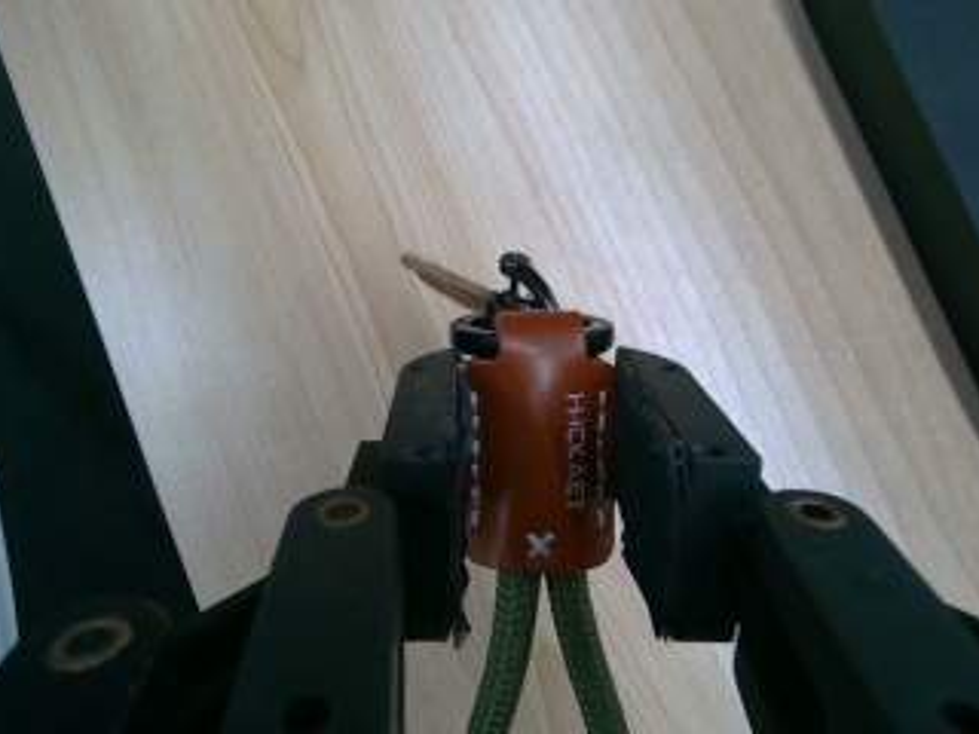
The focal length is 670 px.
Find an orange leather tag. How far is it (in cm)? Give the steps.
Pixel: (539, 500)
Edge pixels: (539, 313), (539, 573)
Size in the image = 573 − 313 = 260 px
True size ≈ 3.5 cm
Depth = focal length × true size / size in the image = 670 × 3.5 / 260 = 9.0 cm
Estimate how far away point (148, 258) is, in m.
0.228
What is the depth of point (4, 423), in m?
0.290
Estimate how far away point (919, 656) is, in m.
0.051
